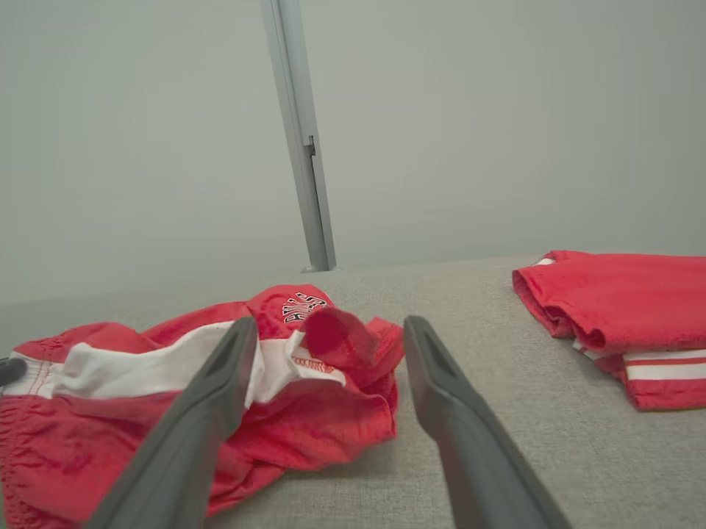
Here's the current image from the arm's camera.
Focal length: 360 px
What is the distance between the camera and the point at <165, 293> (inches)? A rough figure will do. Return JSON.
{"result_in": 18}
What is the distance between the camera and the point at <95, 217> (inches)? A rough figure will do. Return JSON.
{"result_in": 31}
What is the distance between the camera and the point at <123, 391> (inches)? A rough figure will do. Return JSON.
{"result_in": 6}
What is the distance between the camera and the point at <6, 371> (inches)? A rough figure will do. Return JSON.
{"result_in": 6}
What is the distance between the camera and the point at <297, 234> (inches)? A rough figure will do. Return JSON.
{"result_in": 31}
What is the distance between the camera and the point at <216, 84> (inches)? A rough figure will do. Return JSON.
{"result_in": 26}
